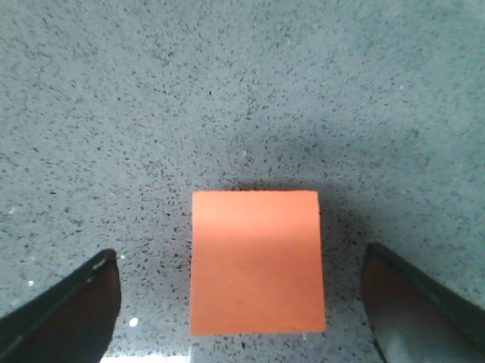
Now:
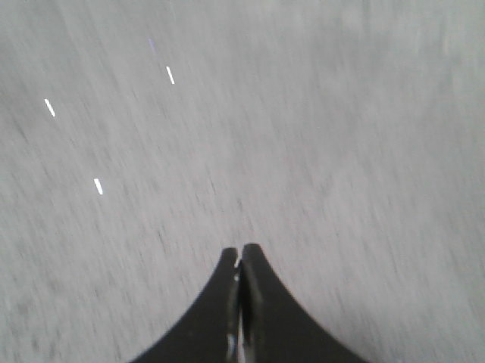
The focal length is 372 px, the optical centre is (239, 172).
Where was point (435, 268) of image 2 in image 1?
out of view
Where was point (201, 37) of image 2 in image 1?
out of view
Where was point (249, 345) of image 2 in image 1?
on the gripper
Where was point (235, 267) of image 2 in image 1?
on the gripper
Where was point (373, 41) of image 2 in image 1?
out of view
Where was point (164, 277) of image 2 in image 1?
out of view
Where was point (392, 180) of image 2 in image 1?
out of view
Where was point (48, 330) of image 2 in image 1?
out of view
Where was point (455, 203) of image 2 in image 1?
out of view
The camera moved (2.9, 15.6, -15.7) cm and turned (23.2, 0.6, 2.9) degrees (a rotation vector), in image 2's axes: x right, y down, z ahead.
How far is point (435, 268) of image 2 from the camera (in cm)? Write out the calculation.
Same point in image 1: out of view, so can't triangulate
Depth by eye ~ 28.6 cm
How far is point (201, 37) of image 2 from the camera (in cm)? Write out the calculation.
Same point in image 1: out of view, so can't triangulate
Depth by eye ~ 46.0 cm
